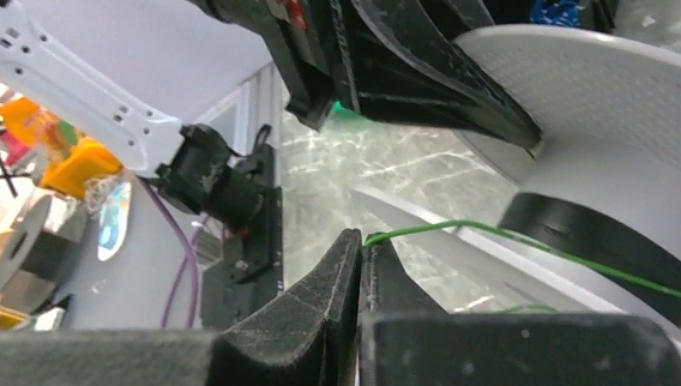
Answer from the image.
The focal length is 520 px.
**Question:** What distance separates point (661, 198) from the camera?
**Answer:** About 17.2 centimeters

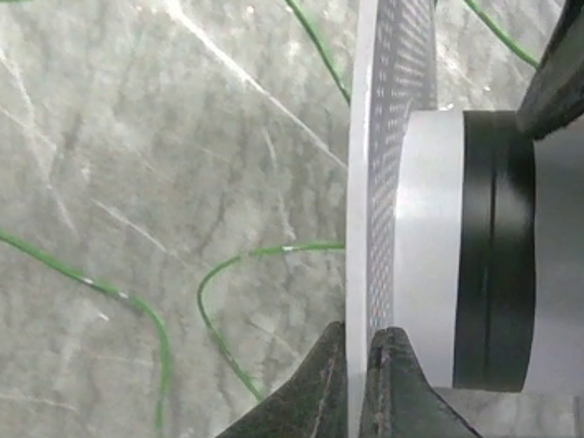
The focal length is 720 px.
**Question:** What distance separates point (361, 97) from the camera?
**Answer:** About 12.1 centimeters

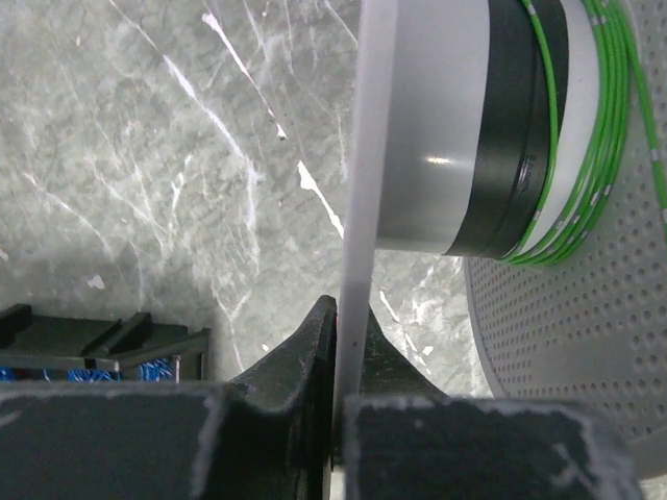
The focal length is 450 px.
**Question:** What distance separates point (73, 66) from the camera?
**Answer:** About 31.4 centimeters

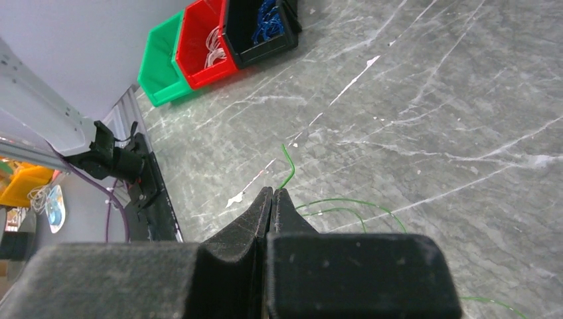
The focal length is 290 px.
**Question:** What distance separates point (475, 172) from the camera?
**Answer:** About 30.3 centimeters

